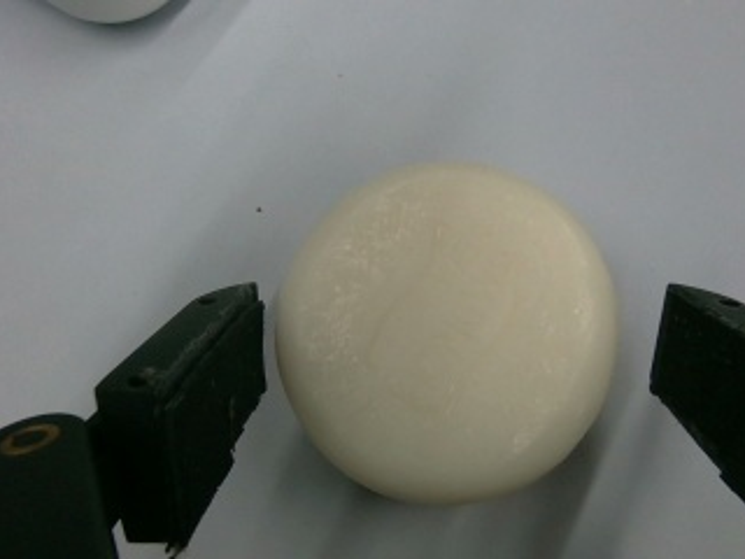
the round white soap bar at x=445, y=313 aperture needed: 6.2 cm
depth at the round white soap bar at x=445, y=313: 9.1 cm
